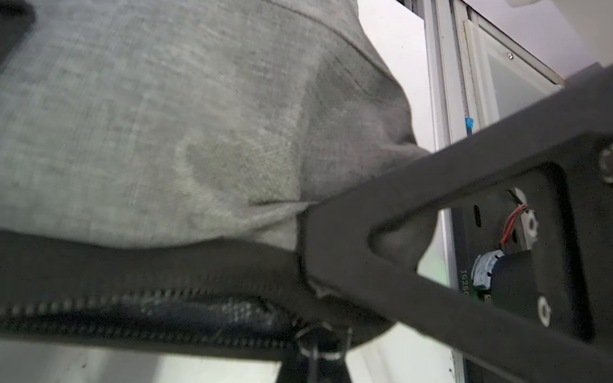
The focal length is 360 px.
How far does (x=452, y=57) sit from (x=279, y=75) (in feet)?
1.017

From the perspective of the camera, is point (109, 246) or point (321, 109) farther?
point (321, 109)

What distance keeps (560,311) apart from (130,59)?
10.4 centimetres

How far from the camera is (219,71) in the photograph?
3.13 inches

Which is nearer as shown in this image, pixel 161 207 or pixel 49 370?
pixel 161 207

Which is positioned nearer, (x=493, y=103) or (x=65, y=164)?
(x=65, y=164)

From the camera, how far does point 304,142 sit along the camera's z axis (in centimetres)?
9.4

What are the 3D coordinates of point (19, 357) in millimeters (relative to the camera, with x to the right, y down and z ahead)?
(-92, 49, 124)

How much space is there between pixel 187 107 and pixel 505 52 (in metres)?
0.455

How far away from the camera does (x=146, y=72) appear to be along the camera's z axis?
72 mm

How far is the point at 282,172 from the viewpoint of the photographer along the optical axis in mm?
86

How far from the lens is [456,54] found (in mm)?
348

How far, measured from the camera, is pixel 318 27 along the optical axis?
0.098 m

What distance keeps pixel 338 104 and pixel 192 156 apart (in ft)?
0.150

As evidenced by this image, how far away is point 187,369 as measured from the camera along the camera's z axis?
14.6 centimetres

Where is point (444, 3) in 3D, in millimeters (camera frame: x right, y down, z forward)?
(154, -197, 372)

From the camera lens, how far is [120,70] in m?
0.071

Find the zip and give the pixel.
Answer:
(147,296)
